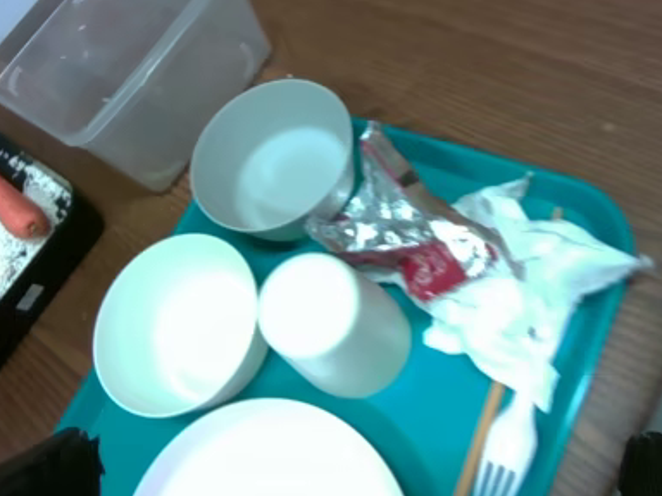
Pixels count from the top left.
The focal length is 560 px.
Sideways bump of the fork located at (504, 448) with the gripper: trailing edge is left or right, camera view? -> left
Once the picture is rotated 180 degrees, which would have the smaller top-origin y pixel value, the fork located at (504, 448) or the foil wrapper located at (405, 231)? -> the fork
